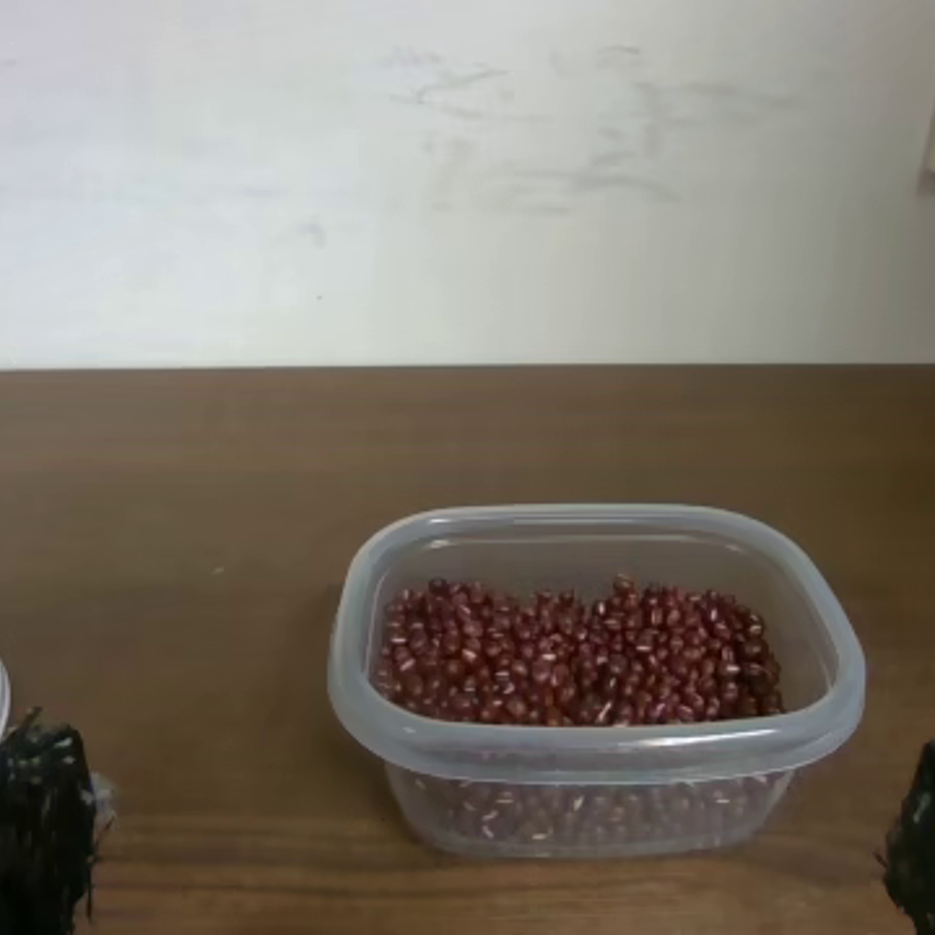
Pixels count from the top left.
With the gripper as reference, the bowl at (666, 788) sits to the right.
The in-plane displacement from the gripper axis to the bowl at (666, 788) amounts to 5 cm to the right and 11 cm down.
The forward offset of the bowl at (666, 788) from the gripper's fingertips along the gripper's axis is 11 cm.
